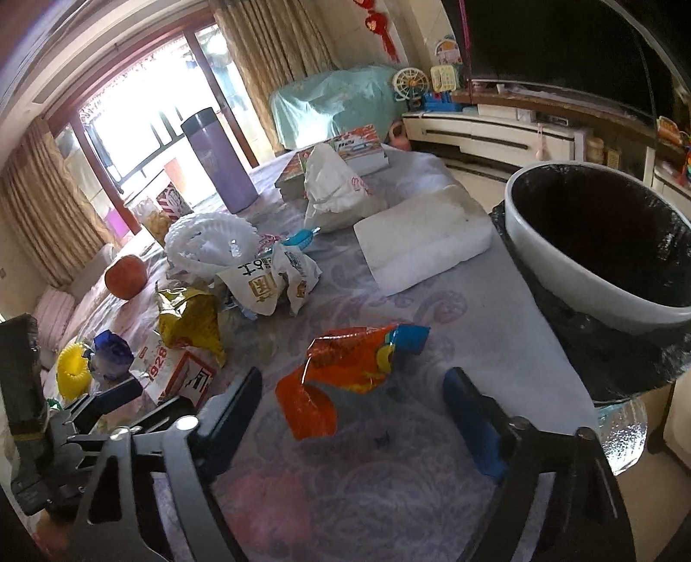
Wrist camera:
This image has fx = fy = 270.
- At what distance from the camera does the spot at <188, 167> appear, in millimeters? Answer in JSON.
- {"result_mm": 2551}
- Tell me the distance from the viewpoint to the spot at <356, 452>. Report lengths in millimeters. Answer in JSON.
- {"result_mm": 105}
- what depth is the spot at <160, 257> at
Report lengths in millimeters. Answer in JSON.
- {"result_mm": 449}
